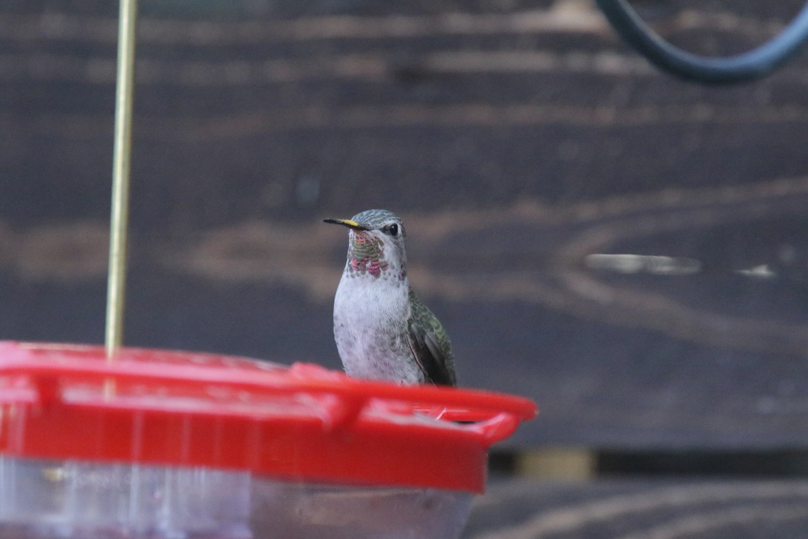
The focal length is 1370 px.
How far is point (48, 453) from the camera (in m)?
0.305
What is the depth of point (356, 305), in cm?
44.4
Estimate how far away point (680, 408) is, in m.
0.615
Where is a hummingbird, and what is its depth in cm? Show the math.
Location: (385, 309)
Edges: (356, 214), (408, 382)
Size in the image = sqrt((408 - 356)**2 + (382 - 214)**2) = 176 px
Actual size ~ 5.8 cm
Depth = focal length * actual size / size in the image = 1370 * 5.8 / 176 = 45.1 cm
